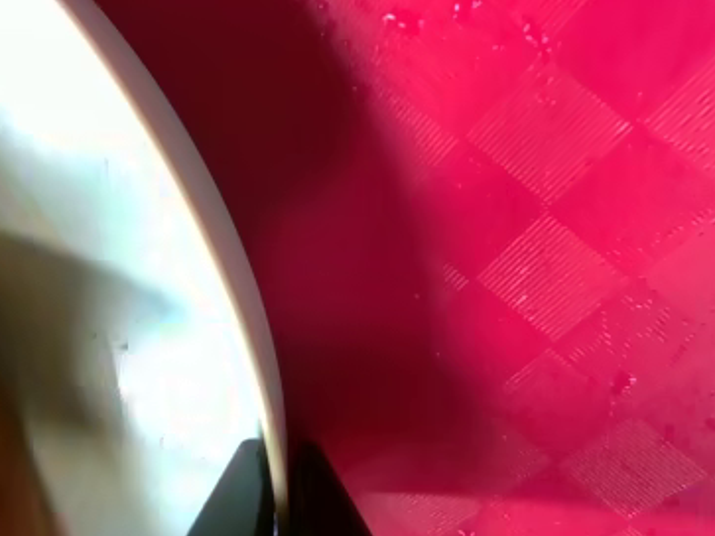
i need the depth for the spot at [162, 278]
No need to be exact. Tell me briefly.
From where the picture was taken, the spot at [162, 278] is about 8 cm away.
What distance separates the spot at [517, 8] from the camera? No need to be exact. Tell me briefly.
In this image, the depth of the spot at [517, 8] is roughly 7 cm.
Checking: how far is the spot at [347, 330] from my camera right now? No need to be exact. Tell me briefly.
Measured from the camera, the spot at [347, 330] is 9 cm away.
